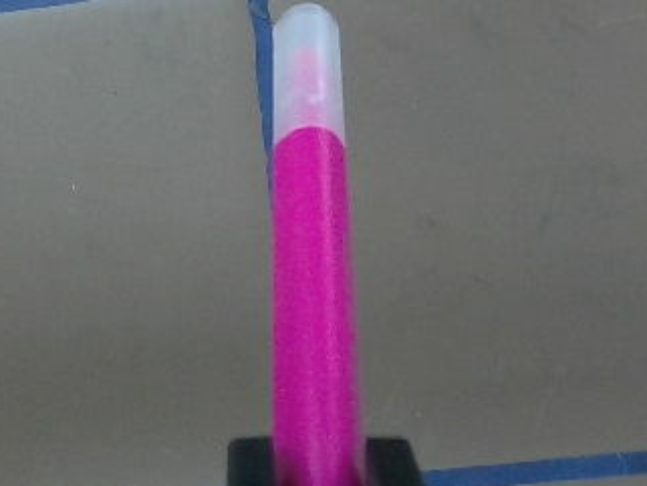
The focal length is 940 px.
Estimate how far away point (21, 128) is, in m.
0.44
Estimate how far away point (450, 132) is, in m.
0.42
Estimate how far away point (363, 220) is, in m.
0.42
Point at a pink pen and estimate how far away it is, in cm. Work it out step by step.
Location: (315, 337)
Endpoints: (275, 327), (354, 323)
Size in the image = sqrt((354 - 275)^2 + (327 - 323)^2) = 79 px
Real size ≈ 1.4 cm
Depth = focal length * real size / size in the image = 940 * 1.4 / 79 = 16.7 cm
